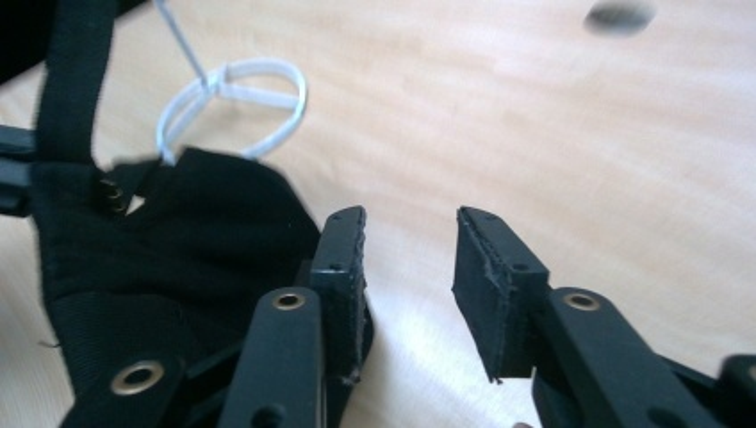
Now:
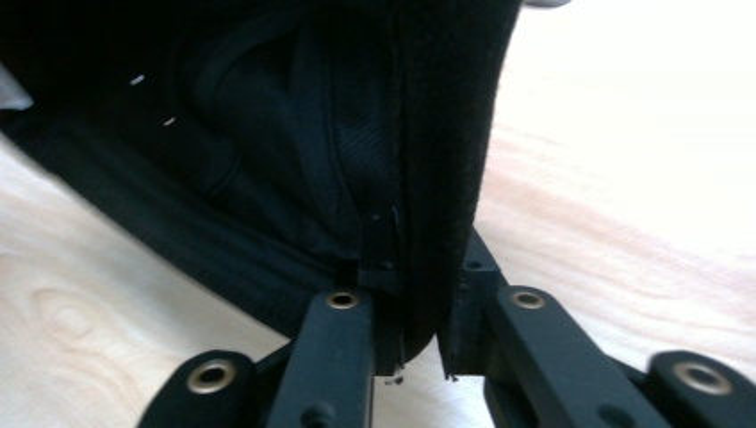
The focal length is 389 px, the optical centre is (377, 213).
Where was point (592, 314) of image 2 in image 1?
hidden
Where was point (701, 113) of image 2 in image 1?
out of view
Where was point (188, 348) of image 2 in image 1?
hidden
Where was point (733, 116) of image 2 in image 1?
out of view
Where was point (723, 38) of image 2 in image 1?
out of view
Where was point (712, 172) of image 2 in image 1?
out of view
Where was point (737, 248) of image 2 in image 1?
out of view
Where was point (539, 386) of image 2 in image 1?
on the gripper
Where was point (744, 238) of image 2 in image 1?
out of view
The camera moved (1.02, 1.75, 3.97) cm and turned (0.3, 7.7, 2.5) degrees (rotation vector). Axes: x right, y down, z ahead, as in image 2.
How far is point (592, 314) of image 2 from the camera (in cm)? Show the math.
In image 1: hidden, so can't triangulate
Depth by eye ~ 15.8 cm
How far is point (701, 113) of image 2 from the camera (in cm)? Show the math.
In image 1: out of view, so can't triangulate
Depth by eye ~ 22.2 cm
